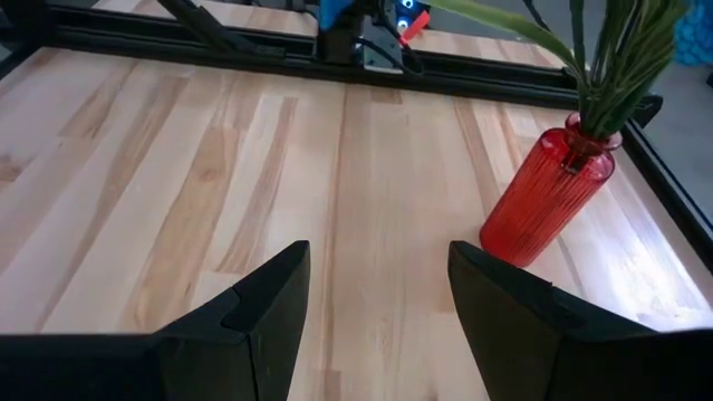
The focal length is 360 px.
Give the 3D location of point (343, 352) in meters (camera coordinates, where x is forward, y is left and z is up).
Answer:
(0.249, 0.009, -0.104)

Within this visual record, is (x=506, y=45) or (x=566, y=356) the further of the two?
(x=506, y=45)

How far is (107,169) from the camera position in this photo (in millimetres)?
325

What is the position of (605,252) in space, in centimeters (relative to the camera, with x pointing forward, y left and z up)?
(33.4, -23.0, -4.8)

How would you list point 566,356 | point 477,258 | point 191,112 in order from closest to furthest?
point 566,356 → point 477,258 → point 191,112

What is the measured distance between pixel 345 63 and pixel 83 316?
37.1cm

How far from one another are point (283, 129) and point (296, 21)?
26.1 cm

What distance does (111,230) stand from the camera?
28.6 centimetres

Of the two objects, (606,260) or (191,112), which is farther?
(191,112)

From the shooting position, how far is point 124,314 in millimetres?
246

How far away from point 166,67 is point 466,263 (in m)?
0.468

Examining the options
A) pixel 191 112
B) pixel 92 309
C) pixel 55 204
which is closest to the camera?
pixel 92 309

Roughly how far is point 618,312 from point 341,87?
0.367 m

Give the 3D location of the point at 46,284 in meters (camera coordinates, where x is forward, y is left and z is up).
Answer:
(0.252, 0.219, -0.059)

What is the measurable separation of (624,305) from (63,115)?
1.811 feet

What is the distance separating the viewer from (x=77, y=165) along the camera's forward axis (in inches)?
12.73

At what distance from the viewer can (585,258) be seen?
1.075 ft

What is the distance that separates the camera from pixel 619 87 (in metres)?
0.197

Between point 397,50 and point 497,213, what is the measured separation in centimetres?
26.5

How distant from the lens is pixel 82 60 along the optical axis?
0.427 m

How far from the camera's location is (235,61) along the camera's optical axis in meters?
0.447

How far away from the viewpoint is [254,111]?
0.405 metres

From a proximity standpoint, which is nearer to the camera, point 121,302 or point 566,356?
point 566,356
